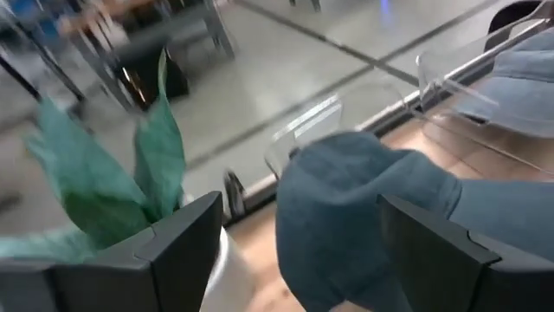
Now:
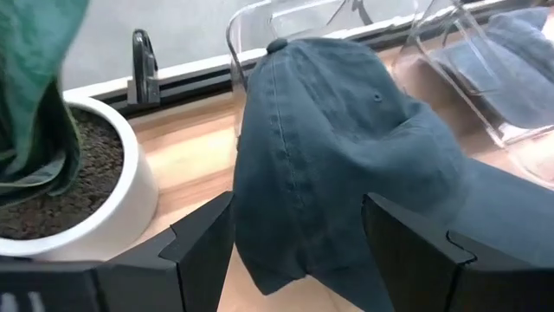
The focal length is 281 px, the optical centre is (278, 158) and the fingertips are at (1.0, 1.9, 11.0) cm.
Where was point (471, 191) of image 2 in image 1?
[459, 202]
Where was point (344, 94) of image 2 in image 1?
[346, 166]
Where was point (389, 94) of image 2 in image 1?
[381, 154]
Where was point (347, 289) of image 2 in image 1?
[373, 302]
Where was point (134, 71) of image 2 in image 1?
[227, 197]
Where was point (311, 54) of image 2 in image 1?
[317, 148]
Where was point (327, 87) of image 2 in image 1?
[330, 166]
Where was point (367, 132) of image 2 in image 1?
[361, 183]
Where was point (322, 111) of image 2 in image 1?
[323, 181]
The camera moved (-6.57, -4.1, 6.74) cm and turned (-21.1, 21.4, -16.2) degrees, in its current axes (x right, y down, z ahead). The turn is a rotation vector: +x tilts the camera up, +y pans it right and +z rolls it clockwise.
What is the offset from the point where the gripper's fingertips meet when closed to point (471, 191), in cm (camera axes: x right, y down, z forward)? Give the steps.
In image 1: (459, 202)
Lens distortion: small
Without the rotation = (459, 202) rotated by (21.1, -21.4, 16.2) degrees = (331, 127)
Shift in x = 331 - 471 = -140 px
Pixels from centre = 331 - 278 = 53 px
Depth = (focal length * move right - pixels from centre * move ahead) / shift = (281 * (-6.57) - 53 * 6.74) / (-140) = (-1846.17 - 357.22) / (-140) = -2203.39 / (-140) = 15.7 cm
Right of the camera: about 10.9 cm
Down from the camera: about 1.9 cm
Offset = (right, down, depth) - fingertips = (10.9, 1.9, 15.7) - (1.0, 1.9, 11.0) = (9.9, 0.0, 4.7) cm
Would the fingertips close on that exact spot? no
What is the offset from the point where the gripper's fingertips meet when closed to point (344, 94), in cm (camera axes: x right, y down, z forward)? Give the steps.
In image 1: (346, 166)
Lens distortion: small
Without the rotation = (346, 166) rotated by (21.1, -21.4, 16.2) degrees = (251, 64)
Shift in x = 251 - 344 = -93 px
Pixels from centre = 251 - 278 = -27 px
Depth = (focal length * move right - pixels from centre * move ahead) / shift = (281 * (-6.57) - (-27) * 6.74) / (-93) = (-1846.17 - (-181.98)) / (-93) = -1664.19 / (-93) = 17.9 cm
Right of the camera = (x - centre x) * depth / focal length = (344 - 278) * 17.9 / 281 = 4.2 cm
Down from the camera = (y - centre y) * depth / focal length = (94 - 158) * 17.9 / 281 = -4.1 cm
Offset = (right, down, depth) - fingertips = (4.2, -4.1, 17.9) - (1.0, 1.9, 11.0) = (3.2, -6.0, 6.9) cm
Would the fingertips close on that exact spot? no
